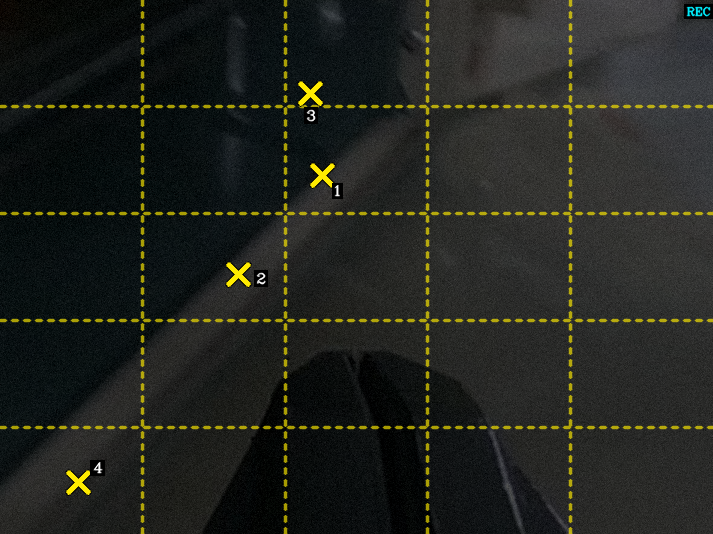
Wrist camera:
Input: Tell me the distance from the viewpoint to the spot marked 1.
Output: 32 cm.
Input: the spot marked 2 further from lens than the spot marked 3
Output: Nope.
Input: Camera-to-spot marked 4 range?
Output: 18 cm.
